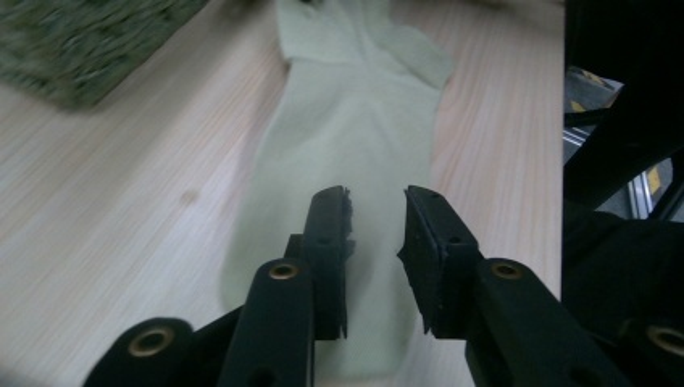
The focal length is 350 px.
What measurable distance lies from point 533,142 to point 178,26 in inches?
7.30

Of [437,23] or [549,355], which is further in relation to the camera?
[437,23]

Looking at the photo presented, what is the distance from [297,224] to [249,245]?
20 millimetres

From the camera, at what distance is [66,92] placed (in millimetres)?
121

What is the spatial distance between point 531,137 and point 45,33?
207 millimetres

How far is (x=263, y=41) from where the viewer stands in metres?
0.17

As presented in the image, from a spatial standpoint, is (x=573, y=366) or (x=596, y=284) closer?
(x=573, y=366)

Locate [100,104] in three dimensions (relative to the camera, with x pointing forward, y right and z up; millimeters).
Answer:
(135, -94, 35)

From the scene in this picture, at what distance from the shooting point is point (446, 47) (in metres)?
0.20

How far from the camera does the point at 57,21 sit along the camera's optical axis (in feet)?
0.35

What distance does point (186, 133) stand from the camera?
138 mm

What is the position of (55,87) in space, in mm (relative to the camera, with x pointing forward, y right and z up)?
(120, -99, 37)

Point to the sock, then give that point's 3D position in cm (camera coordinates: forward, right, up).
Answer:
[355, 121], at (15.8, 0.6, 3.2)

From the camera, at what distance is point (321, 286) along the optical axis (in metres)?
0.07

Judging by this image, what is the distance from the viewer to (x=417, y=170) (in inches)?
6.07

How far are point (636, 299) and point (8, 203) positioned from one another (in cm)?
28.9

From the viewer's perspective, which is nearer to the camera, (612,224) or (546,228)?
(546,228)

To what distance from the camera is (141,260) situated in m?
0.11
